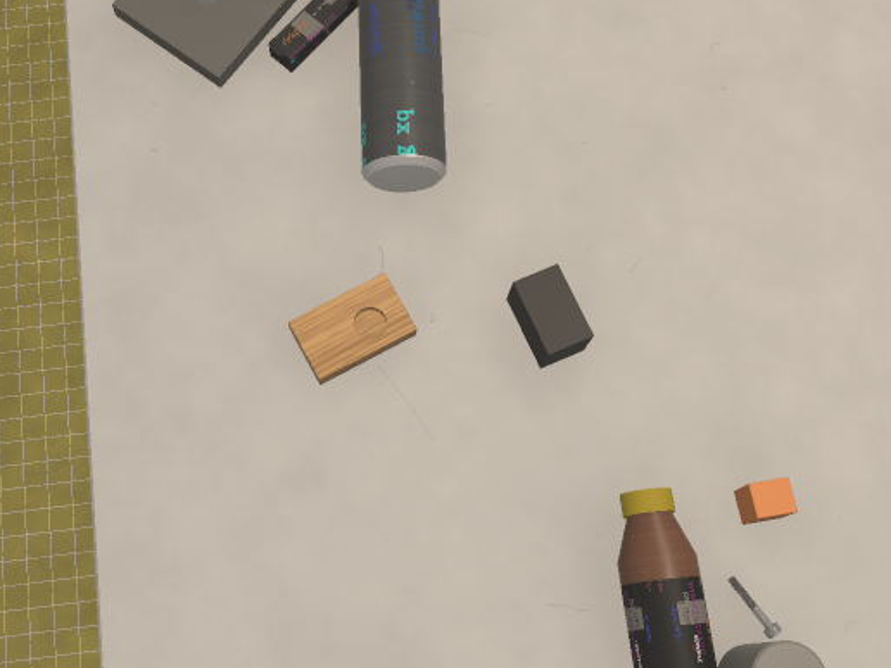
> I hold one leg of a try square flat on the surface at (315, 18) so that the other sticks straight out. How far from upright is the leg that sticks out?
1 degree
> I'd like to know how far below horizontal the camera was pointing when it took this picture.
74 degrees
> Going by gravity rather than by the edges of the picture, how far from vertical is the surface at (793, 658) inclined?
90 degrees
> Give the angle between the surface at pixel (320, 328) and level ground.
0 degrees
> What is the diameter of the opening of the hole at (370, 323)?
0.021 meters
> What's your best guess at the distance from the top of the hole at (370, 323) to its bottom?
0.006 meters
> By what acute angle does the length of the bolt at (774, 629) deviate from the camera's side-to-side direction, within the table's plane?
53 degrees
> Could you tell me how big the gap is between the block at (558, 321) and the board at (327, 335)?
0.062 meters
